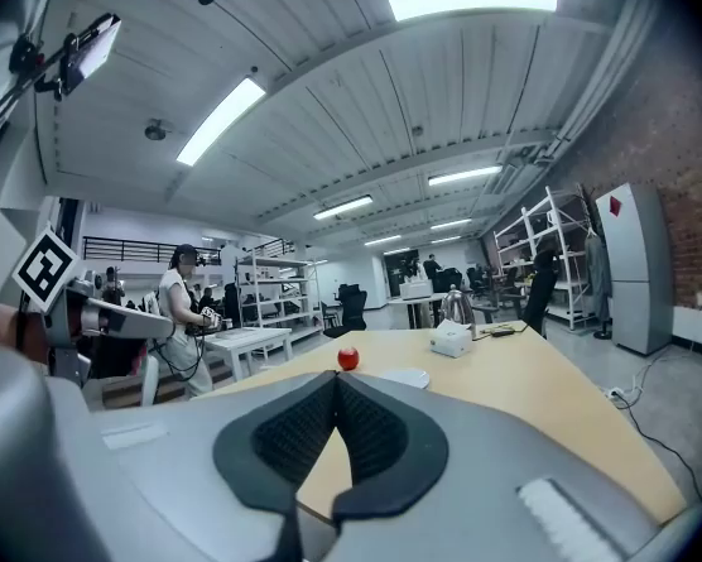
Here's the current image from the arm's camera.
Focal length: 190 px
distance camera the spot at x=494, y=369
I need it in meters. 0.44 meters.
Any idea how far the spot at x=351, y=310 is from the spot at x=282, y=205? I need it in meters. 2.43 meters.
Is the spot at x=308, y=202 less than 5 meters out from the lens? Yes.
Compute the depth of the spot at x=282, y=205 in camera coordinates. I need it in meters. 3.47 meters.
